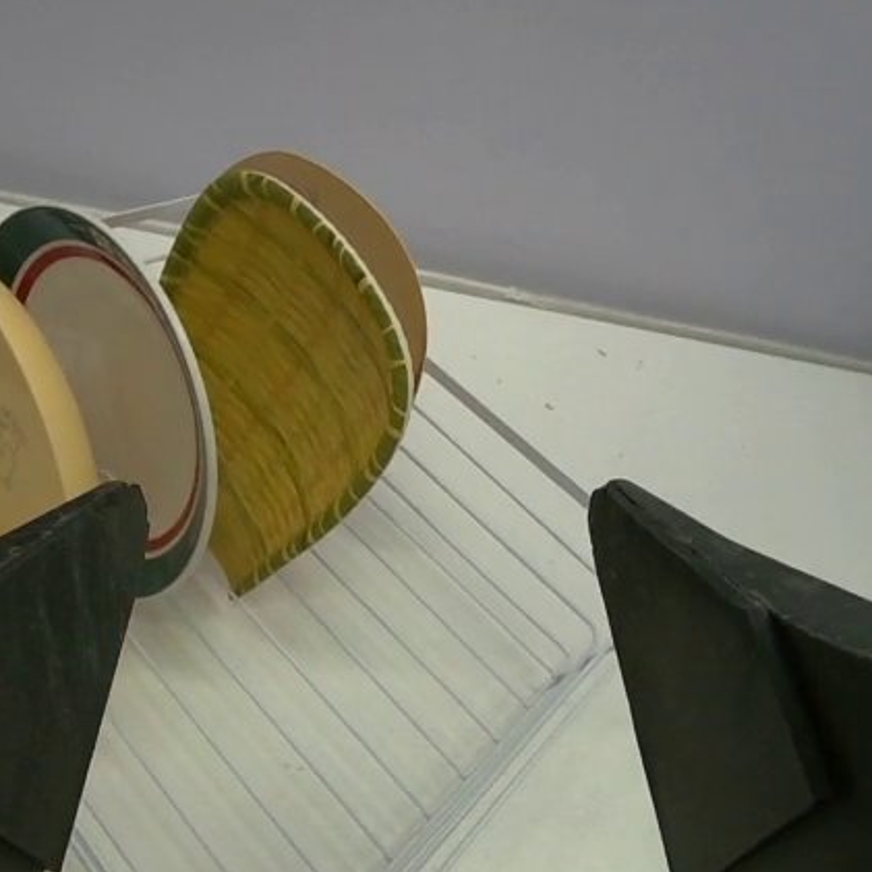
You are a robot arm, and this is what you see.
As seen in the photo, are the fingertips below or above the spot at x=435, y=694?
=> Above.
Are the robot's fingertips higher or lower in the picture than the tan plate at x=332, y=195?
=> Lower.
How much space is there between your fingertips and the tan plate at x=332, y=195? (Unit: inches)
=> 12.7 in.
